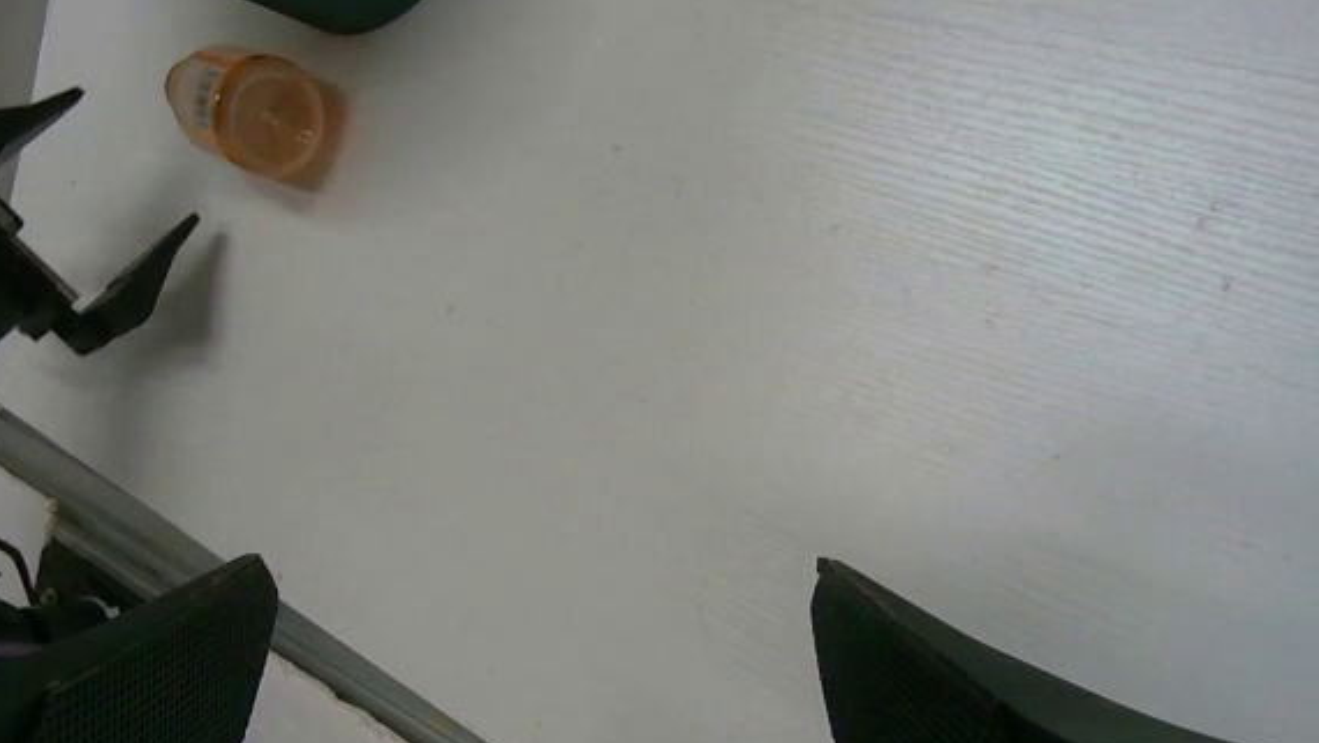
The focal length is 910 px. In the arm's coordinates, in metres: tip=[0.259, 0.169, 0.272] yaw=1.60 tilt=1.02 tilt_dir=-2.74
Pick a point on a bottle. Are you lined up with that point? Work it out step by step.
Bottle: at (251, 109)
Going straight down, the gripper lands at: (886, 528)
Gap right in the image ~ -0.319 m
Gap up in the image ~ 0.220 m
Image right, in the arm's axes = (cos(yaw), sin(yaw)) = (cos(1.60), sin(1.60)) = (-0.029, 1.000)
Image up, in the arm's axes = (-sin(yaw), cos(yaw)) = (-1.000, -0.029)
Move = gap right * image right + gap up * image up = -0.319 * (-0.029, 1.000) + 0.220 * (-1.000, -0.029) = (-0.211, -0.325) m
New position = tip + move = (0.259, 0.169) + (-0.211, -0.325) = (0.048, -0.156) m
Length of the move = sqrt((-0.211)**2 + (-0.325)**2) = 0.387 m
Lined up (within 0.02 m)? 0.387 >= 0.02, so no
